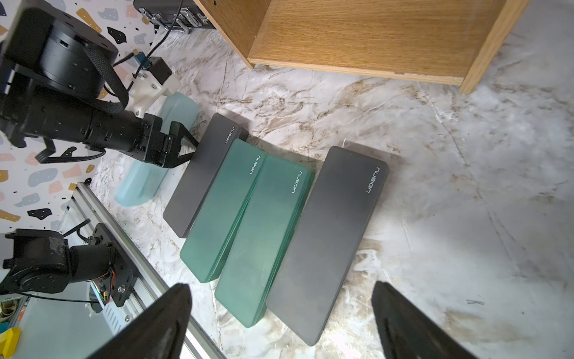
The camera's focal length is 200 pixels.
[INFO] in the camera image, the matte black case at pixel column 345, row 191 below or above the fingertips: Above
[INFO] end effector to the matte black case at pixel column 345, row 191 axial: 131 millimeters
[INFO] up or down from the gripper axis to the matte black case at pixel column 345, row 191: Down
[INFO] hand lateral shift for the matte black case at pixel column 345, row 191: Right: 68 millimeters
